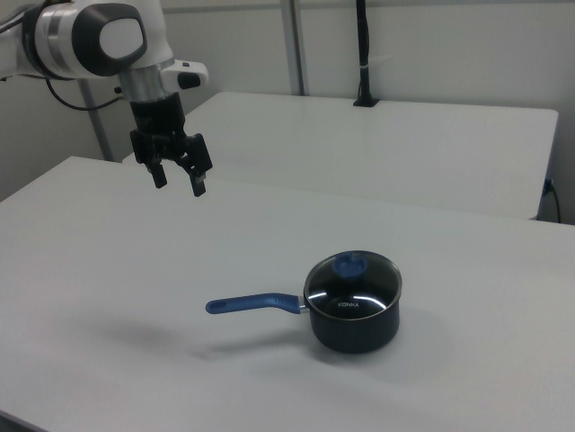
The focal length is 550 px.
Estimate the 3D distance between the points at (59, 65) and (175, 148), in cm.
21.1
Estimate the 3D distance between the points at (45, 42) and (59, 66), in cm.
3.2
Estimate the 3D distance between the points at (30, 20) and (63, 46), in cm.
7.6
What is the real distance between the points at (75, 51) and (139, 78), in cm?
11.7
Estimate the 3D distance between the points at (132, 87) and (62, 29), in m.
0.134
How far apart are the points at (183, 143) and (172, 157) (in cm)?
3.1
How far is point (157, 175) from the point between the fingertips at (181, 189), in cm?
5.0
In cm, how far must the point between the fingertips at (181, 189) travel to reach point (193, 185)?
5.2
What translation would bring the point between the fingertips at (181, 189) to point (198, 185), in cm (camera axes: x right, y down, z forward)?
3.6, -0.4, -4.3
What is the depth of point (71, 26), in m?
0.671
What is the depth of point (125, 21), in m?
0.703
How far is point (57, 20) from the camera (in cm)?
68.5
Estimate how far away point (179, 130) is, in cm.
84.3
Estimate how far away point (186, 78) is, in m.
0.804
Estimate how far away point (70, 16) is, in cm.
67.6
